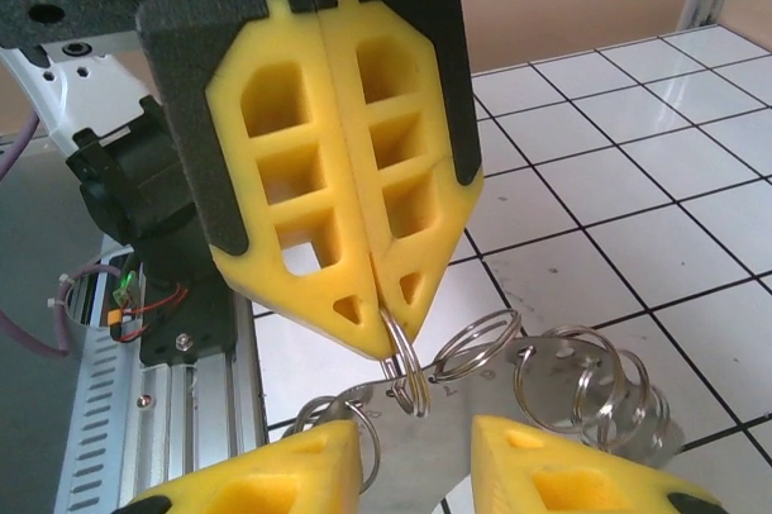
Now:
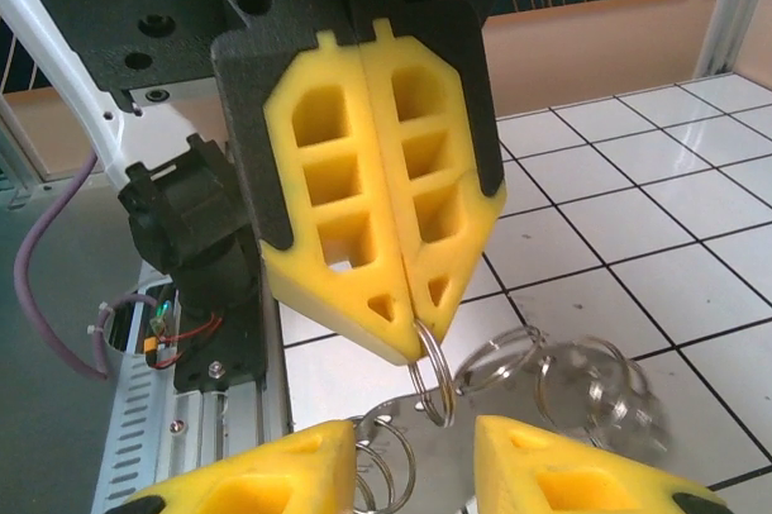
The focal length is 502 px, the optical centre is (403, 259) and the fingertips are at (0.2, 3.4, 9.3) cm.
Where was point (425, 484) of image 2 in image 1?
[407, 465]
